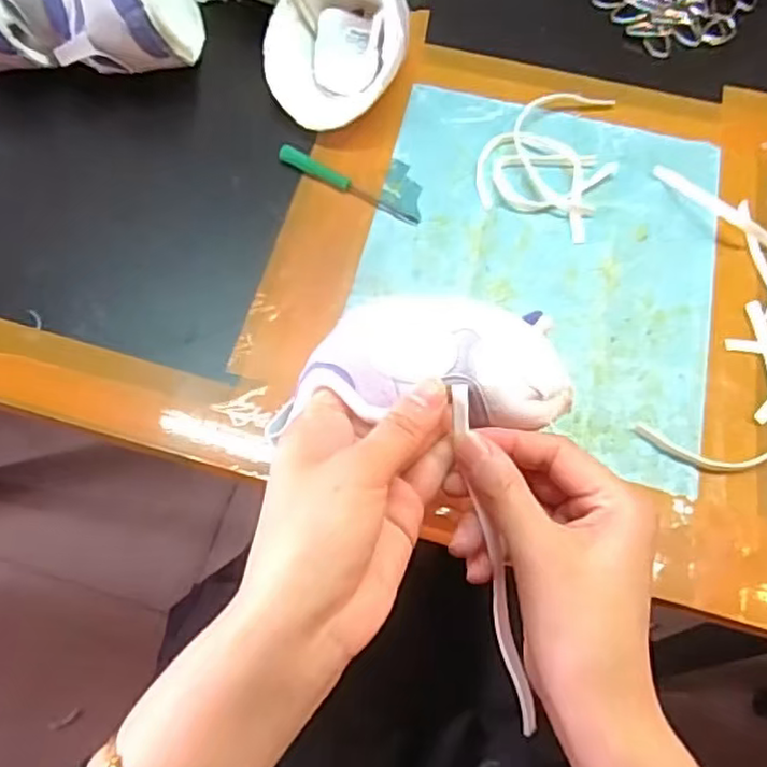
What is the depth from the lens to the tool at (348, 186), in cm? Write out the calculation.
Edge pixels: (278, 152), (420, 217)
True size parallel to the image plane ≈ 9.7 cm
Size in pixels = √((420 − 278)² + (217 − 152)²) = 156 px
Focal length ≈ 720 px
Depth = focal length × true size ÷ size in pixels = 720 × 9.7 ÷ 156 = 44.8 cm
